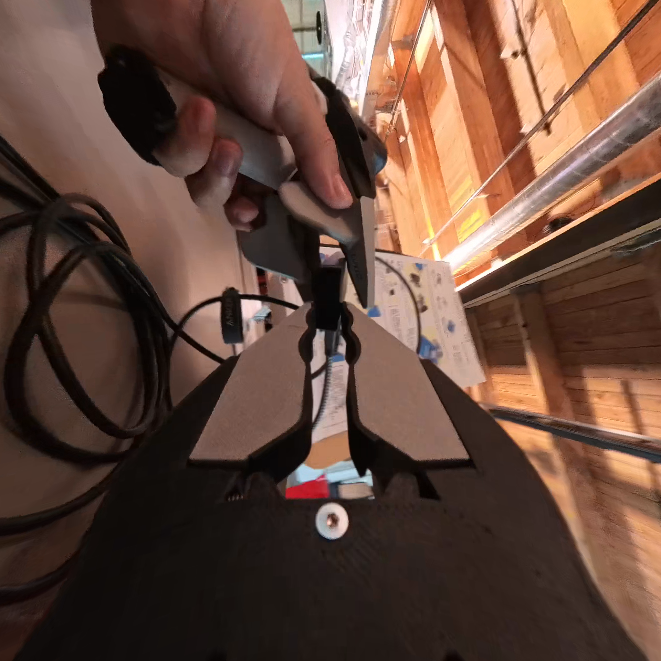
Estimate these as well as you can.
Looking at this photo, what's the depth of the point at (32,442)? 109 mm.
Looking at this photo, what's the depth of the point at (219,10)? 115 mm.
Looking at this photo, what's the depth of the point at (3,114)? 119 mm.
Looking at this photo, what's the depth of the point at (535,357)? 2961 mm.
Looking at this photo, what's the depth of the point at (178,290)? 260 mm.
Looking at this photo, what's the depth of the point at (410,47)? 4787 mm.
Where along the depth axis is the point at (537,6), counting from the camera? 2590 mm.
